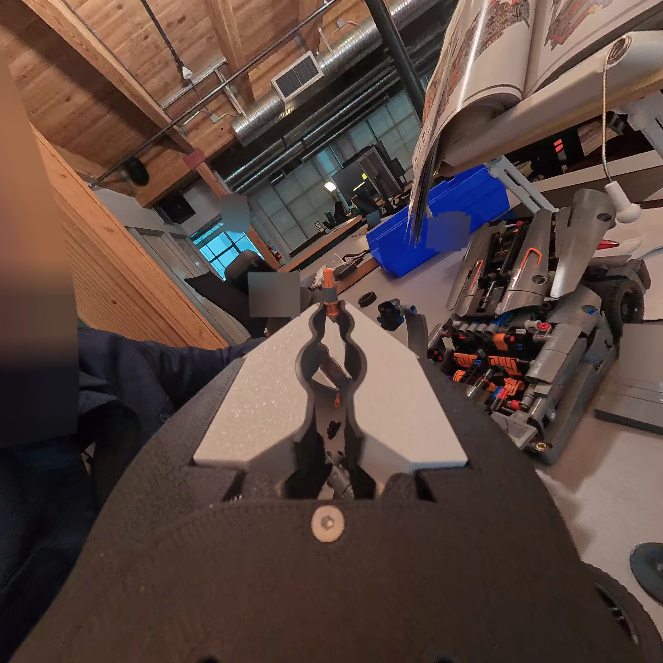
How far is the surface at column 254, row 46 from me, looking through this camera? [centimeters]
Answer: The surface at column 254, row 46 is at a depth of 396.8 cm.
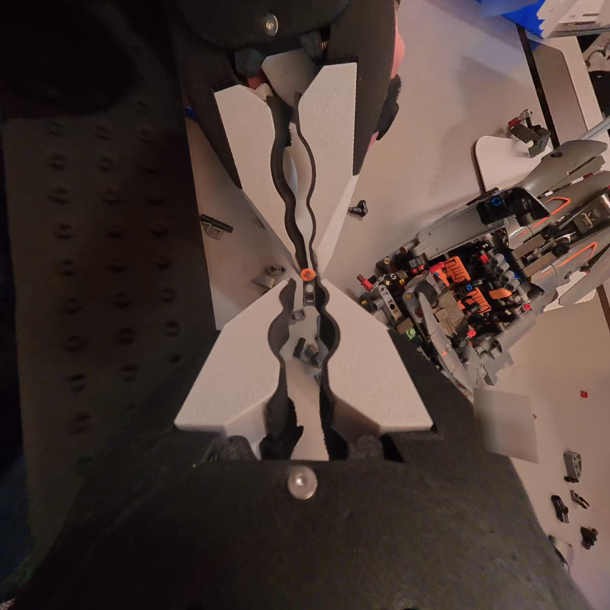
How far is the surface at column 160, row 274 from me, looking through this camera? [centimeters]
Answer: The surface at column 160, row 274 is at a depth of 16.0 cm.
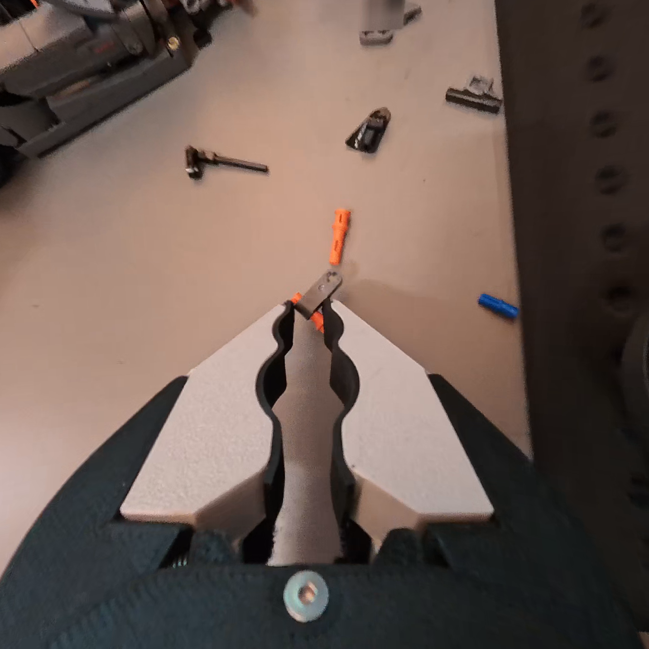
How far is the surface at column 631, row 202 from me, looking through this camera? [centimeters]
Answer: The surface at column 631, row 202 is at a depth of 13.7 cm.
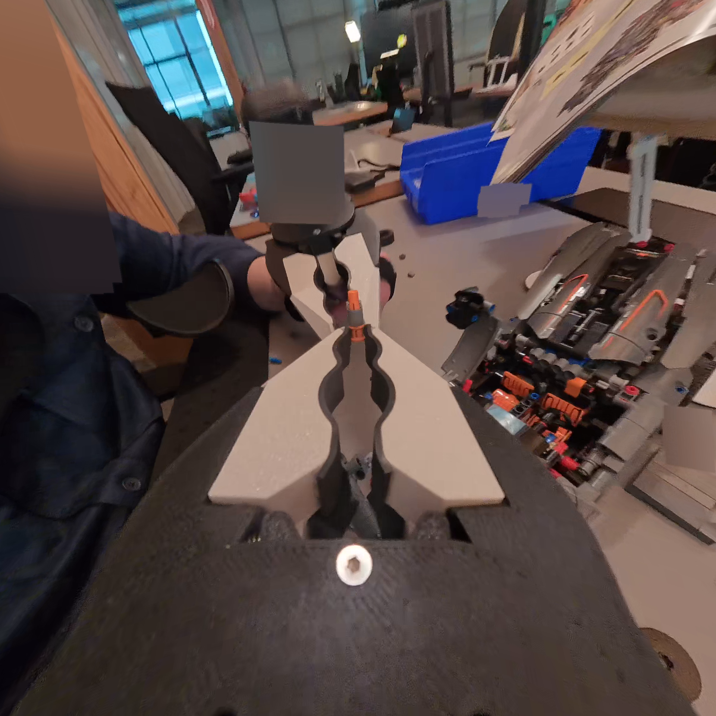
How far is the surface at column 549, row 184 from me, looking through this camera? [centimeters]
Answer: The surface at column 549, row 184 is at a depth of 51.8 cm.
